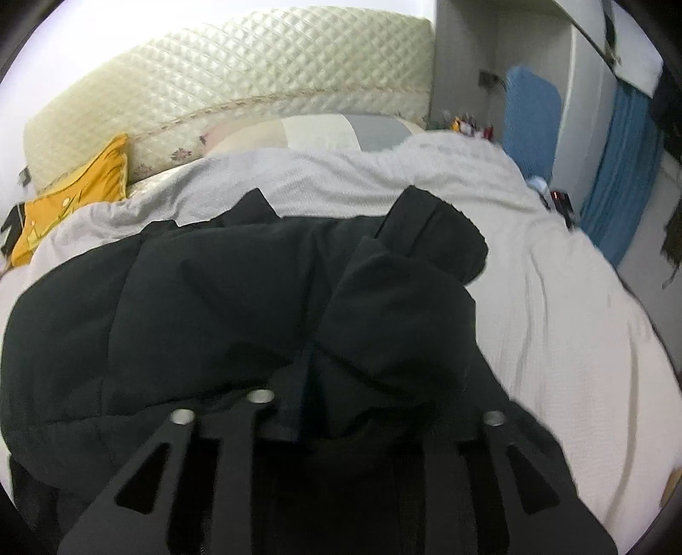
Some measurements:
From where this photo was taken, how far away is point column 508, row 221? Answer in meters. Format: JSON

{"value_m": 0.372}

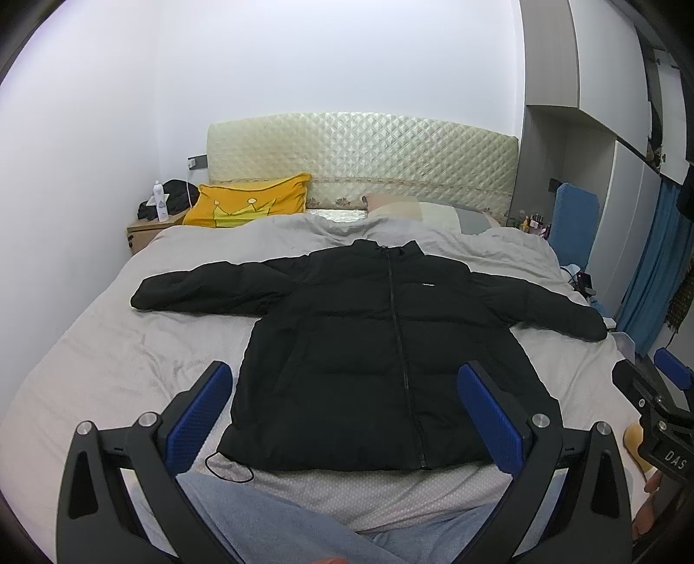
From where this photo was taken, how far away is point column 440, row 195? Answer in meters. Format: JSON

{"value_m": 1.200}

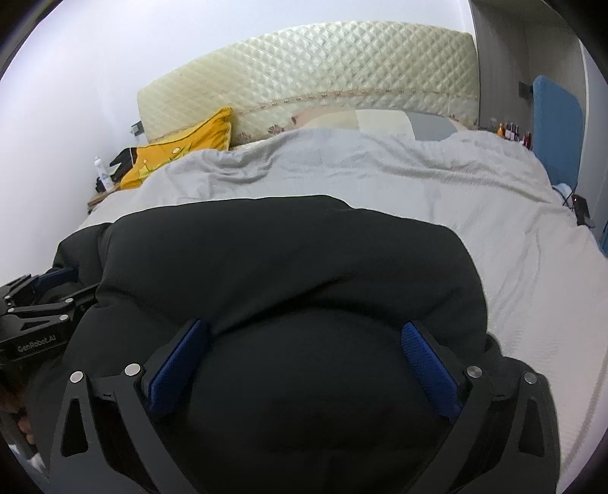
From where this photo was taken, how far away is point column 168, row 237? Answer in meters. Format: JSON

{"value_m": 0.126}

